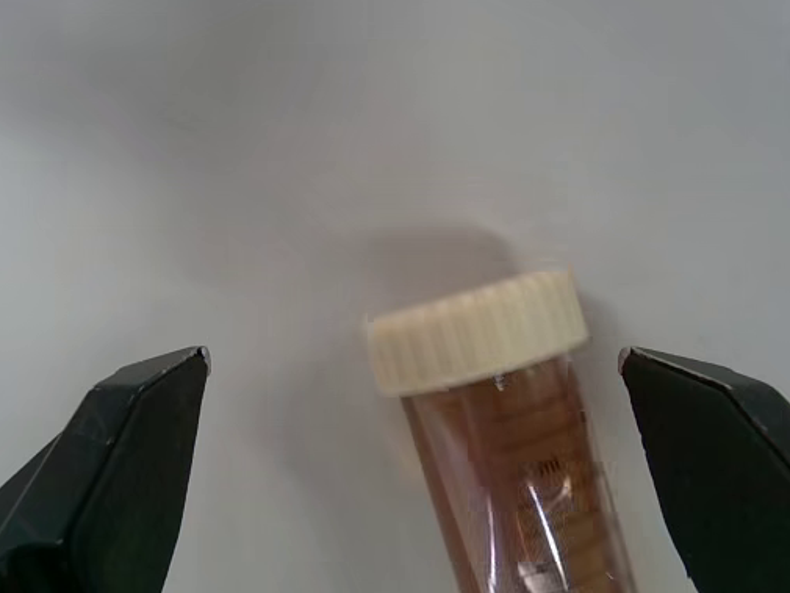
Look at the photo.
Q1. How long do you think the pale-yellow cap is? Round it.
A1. Around 0.04 m.

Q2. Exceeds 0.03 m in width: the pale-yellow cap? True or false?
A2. False.

